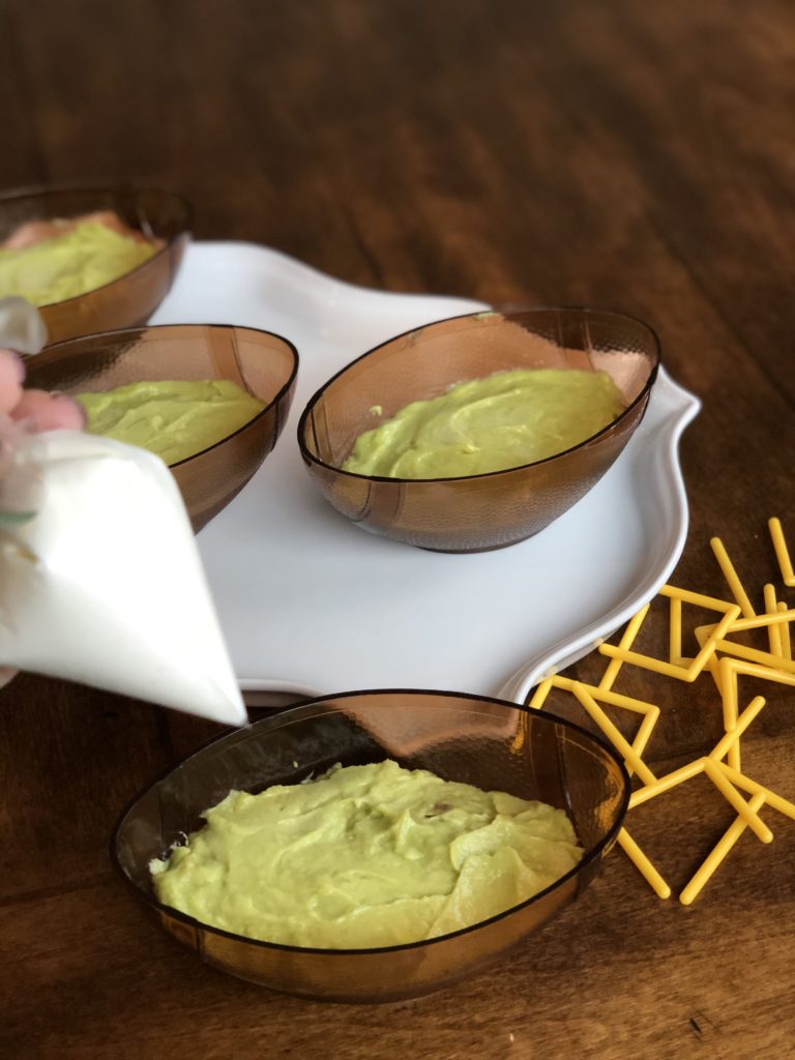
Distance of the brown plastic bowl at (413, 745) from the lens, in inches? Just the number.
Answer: 24.2
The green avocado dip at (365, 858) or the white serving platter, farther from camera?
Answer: white serving platter
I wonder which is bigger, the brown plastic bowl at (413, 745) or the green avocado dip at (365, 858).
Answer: brown plastic bowl
